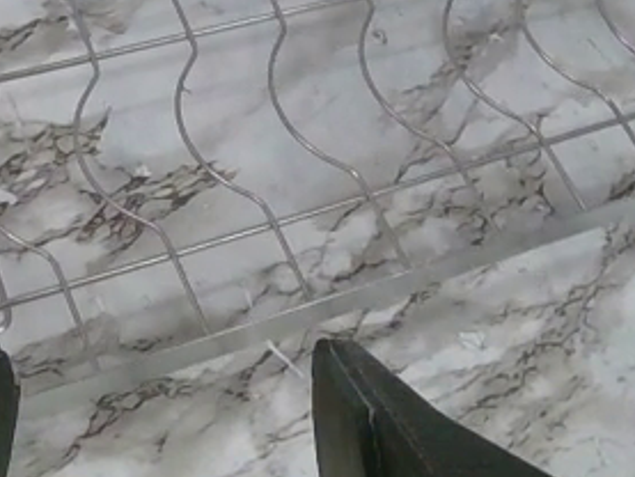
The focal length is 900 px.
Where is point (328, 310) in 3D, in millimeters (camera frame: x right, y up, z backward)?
(4, -28, -355)

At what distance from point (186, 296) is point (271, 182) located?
2.47 inches

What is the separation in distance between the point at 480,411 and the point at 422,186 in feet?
0.318

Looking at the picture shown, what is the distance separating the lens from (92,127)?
1.182ft

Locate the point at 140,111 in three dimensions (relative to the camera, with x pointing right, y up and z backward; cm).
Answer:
(-7.4, 5.3, -36.9)

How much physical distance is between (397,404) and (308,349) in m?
0.236

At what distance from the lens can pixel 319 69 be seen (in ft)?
1.317

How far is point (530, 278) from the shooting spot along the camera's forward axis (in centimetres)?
38.6

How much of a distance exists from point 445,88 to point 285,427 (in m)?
0.174

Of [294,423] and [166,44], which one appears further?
[166,44]

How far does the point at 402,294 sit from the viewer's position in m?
0.367

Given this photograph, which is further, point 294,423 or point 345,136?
point 345,136

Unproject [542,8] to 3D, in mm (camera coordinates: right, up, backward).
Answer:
(107, 111, -451)

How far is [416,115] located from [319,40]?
55 mm

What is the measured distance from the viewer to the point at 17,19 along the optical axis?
37.1 centimetres

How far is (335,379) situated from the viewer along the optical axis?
0.129m

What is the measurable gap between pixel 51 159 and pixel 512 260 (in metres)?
0.194

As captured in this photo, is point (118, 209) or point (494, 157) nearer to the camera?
point (118, 209)

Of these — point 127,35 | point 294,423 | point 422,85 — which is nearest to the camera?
point 294,423

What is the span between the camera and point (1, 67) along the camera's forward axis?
36.0cm

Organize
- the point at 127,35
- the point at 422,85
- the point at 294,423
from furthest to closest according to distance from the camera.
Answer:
the point at 422,85
the point at 127,35
the point at 294,423

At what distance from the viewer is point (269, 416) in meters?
0.332

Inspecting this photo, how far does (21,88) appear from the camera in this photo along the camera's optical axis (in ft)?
1.177
